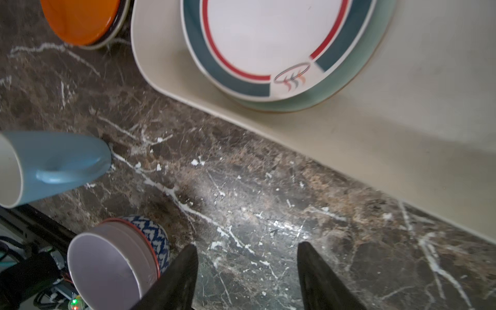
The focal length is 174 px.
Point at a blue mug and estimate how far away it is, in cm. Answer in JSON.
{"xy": [59, 166], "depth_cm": 21.0}
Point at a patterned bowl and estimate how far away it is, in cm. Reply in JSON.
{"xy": [155, 233], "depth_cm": 22.9}
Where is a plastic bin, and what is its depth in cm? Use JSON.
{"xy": [376, 139], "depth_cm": 17.9}
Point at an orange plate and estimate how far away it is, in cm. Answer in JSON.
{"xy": [80, 21], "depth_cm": 24.5}
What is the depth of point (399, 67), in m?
0.166
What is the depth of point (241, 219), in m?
0.236
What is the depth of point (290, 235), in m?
0.219
